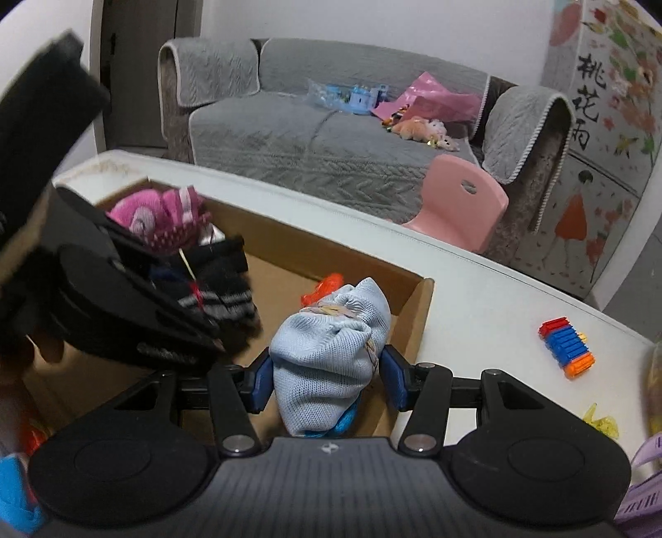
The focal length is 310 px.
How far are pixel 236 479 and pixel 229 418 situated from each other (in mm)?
24

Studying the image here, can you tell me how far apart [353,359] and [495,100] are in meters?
1.450

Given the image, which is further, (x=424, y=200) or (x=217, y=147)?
(x=217, y=147)

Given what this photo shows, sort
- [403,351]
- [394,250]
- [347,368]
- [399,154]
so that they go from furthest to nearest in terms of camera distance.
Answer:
[399,154]
[394,250]
[403,351]
[347,368]

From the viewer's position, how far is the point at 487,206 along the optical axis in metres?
0.598

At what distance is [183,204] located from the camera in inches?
9.86

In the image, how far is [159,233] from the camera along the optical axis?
22.7 centimetres

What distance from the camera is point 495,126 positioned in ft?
2.840

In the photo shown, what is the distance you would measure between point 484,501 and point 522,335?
0.273 meters

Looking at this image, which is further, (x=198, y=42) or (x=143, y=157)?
(x=198, y=42)

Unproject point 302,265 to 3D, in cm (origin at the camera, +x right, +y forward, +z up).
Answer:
(-2.3, 26.7, 1.4)

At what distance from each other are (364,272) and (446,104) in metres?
1.067

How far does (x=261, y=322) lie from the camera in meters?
0.229

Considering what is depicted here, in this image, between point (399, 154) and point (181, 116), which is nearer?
point (399, 154)

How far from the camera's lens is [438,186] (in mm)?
736

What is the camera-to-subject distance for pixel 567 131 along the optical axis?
60.9 cm

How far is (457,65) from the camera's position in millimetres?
1061

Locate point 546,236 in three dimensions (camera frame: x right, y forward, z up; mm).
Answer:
(870, 999, 182)

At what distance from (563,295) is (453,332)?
20.7 centimetres

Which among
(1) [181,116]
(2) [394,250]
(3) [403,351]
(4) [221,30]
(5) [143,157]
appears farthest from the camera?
(4) [221,30]

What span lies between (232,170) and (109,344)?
3.889 ft

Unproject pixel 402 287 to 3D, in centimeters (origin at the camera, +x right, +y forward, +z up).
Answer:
(5.7, 23.4, -0.4)

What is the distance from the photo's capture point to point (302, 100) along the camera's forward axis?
4.122ft
